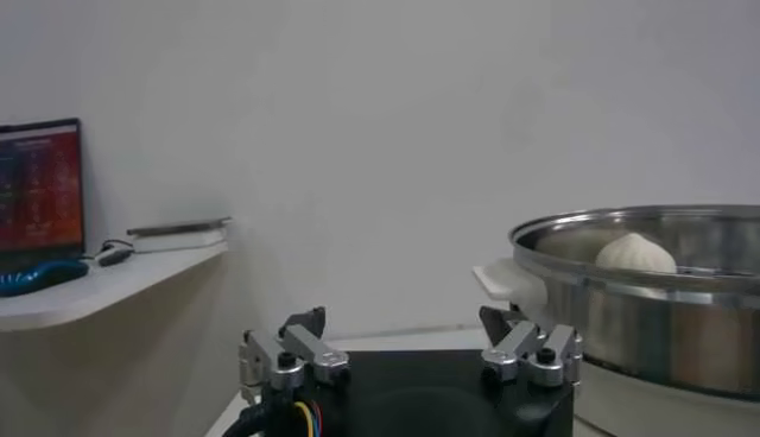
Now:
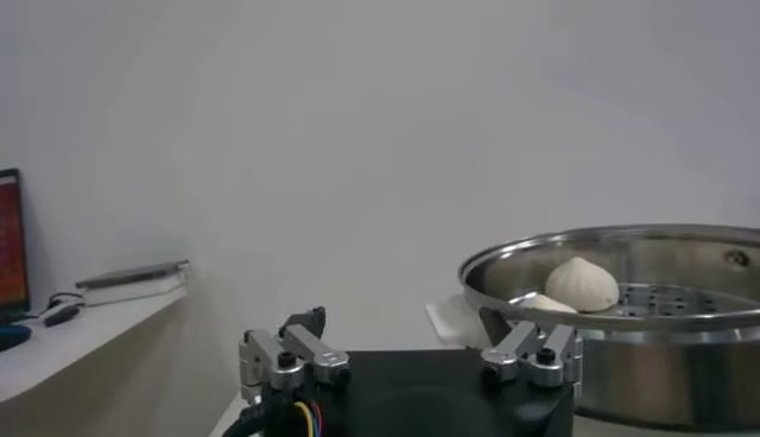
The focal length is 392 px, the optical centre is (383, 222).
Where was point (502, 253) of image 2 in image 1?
[555, 224]
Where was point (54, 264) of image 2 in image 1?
[107, 211]
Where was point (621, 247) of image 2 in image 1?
[683, 228]
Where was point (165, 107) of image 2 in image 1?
[218, 64]
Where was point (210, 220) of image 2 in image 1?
[255, 178]
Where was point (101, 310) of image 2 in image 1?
[148, 257]
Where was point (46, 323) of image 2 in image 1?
[101, 263]
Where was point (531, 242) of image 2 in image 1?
[586, 216]
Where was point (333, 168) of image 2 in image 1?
[378, 133]
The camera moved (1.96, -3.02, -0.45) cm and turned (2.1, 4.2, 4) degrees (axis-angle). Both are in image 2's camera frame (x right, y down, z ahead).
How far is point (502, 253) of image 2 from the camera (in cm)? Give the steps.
In image 1: (555, 224)
Lens distortion: small
Without the rotation = (555, 224) rotated by (-2.1, -4.2, -4) degrees = (522, 227)
Disparity in y = 227 - 253 = -26 px
Pixels from centre = 227 - 222 = 5 px
Depth = (focal length · move down - pixels from centre · move ahead) / disparity = (392 · (-3.02) - 5 · (-0.45)) / (-26) = (-1183.84 - (-2.25)) / (-26) = -1181.59 / (-26) = 45.4 cm
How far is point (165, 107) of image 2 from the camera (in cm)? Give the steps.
In image 1: (218, 64)
Lens distortion: small
Without the rotation = (218, 64) rotated by (-2.1, -4.2, -4) degrees = (175, 88)
Disparity in y = 88 - 107 = -19 px
Pixels from centre = 88 - 222 = -134 px
Depth = (focal length · move down - pixels from centre · move ahead) / disparity = (392 · (-3.02) - (-134) · (-0.45)) / (-19) = (-1183.84 - 60.3) / (-19) = -1244.14 / (-19) = 65.5 cm
